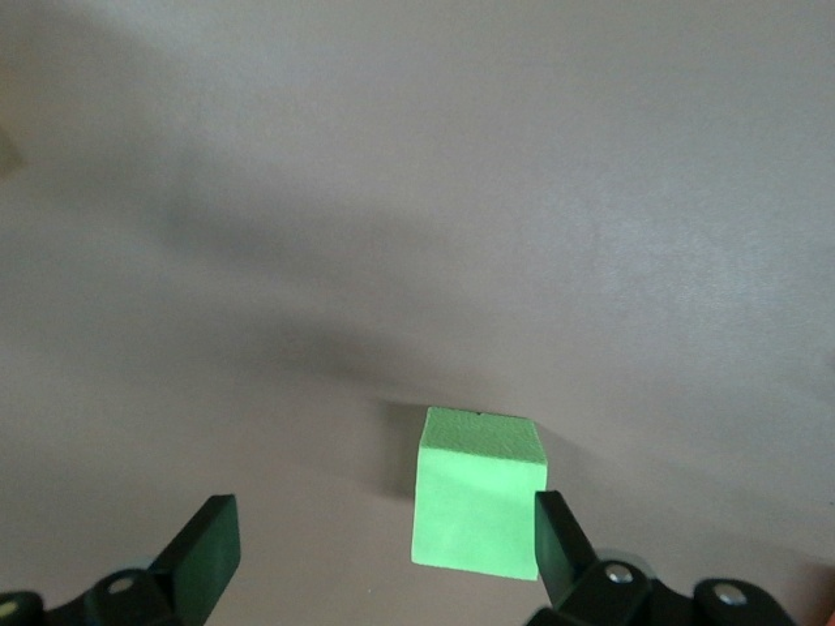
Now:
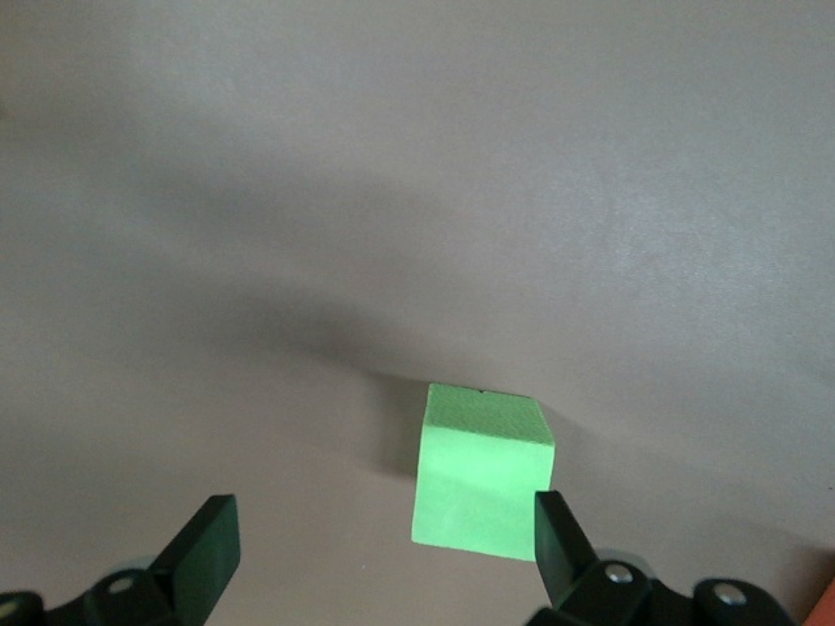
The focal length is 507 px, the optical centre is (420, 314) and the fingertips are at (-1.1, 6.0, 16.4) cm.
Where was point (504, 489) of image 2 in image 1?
[501, 507]
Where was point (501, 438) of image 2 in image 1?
[495, 458]
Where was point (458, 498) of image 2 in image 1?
[456, 517]
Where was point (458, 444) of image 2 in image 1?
[453, 464]
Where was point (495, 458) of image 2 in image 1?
[489, 477]
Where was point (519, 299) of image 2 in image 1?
[512, 323]
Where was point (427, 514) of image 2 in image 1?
[426, 534]
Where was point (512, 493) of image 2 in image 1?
[509, 511]
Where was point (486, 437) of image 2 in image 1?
[480, 457]
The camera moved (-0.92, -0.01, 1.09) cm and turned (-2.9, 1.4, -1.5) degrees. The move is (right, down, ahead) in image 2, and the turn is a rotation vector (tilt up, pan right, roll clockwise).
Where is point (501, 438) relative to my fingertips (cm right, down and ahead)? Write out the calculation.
Match in image 1: (495, 458)
Lens distortion: small
With the camera's turn undone = (495, 458) rotated by (2.9, -1.4, 1.5) degrees = (478, 432)
Parallax in x = 478 − 501 = -23 px
Pixels from centre = 478 − 420 = 58 px
Depth = (focal length × move right − pixels from centre × move ahead) / parallax = (507 × (-0.92) − 58 × 1.09) / (-23) = (-466.44 − 63.22) / (-23) = -529.66 / (-23) = 23.0 cm
Right of the camera = (x − centre x) × depth / focal length = (501 − 420) × 23.0 / 507 = 3.7 cm
Down from the camera = (y − centre y) × depth / focal length = (438 − 314) × 23.0 / 507 = 5.6 cm
Offset = (right, down, depth) − fingertips = (3.7, 5.6, 23.0) − (-1.1, 6.0, 16.4) = (4.8, -0.4, 6.6) cm
Between the fingers? no
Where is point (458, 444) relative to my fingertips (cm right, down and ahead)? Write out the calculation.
Match in image 1: (453, 464)
Lens distortion: small
With the camera's turn undone = (453, 464) rotated by (2.9, -1.4, 1.5) degrees = (437, 437)
Parallax in x = 437 − 458 = -21 px
Pixels from centre = 437 − 420 = 17 px
Depth = (focal length × move right − pixels from centre × move ahead) / parallax = (507 × (-0.92) − 17 × 1.09) / (-21) = (-466.44 − 18.53) / (-21) = -484.97 / (-21) = 23.1 cm
Right of the camera = (x − centre x) × depth / focal length = (458 − 420) × 23.1 / 507 = 1.7 cm
Down from the camera = (y − centre y) × depth / focal length = (444 − 314) × 23.1 / 507 = 5.9 cm
Offset = (right, down, depth) − fingertips = (1.7, 5.9, 23.1) − (-1.1, 6.0, 16.4) = (2.8, -0.1, 6.7) cm
Between the fingers? no
